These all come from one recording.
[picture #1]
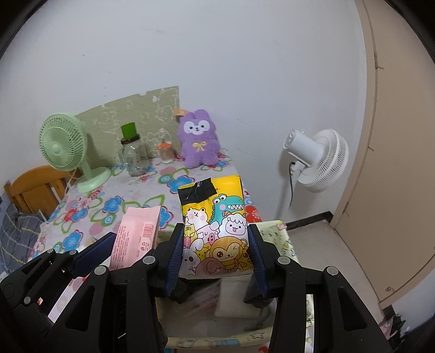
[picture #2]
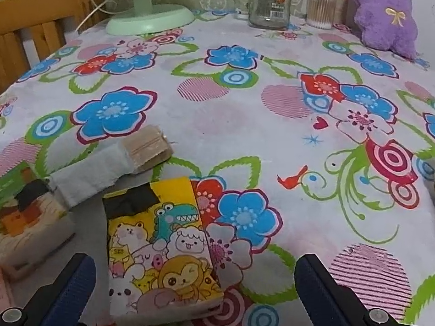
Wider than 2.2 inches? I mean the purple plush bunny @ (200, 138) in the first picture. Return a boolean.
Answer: True
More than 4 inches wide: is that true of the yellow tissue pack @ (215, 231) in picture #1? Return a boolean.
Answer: False
